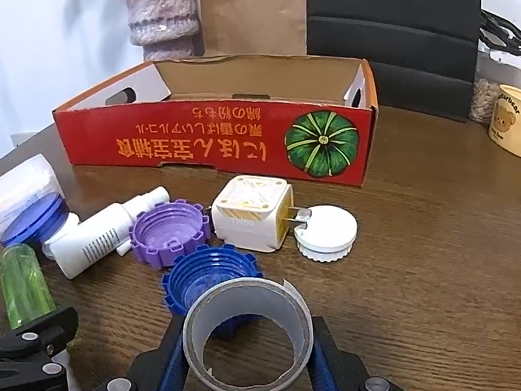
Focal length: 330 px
Which direction, right or left from the camera's perspective, does the mug travel if someone pushes it directly toward the white lid? Format: JSON Answer: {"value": "left"}
If the mug is nudged a bit to the right in the camera view, does the horizontal gap between it and the white lid shrink? Format: JSON Answer: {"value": "no"}
If a portrait-mode effect kept the foreground crisp and blurred the background, which of the mug or the white charger would end up blurrier? Format: JSON Answer: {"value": "the mug"}
A scan reads the image's pixels row by row starting from the bottom. Which does it reach first, the white lid or the mug? Format: JSON Answer: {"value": "the white lid"}
After mirroring the image top-to-bottom, which would appear higher, the mug or the white lid? Format: JSON Answer: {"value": "the white lid"}
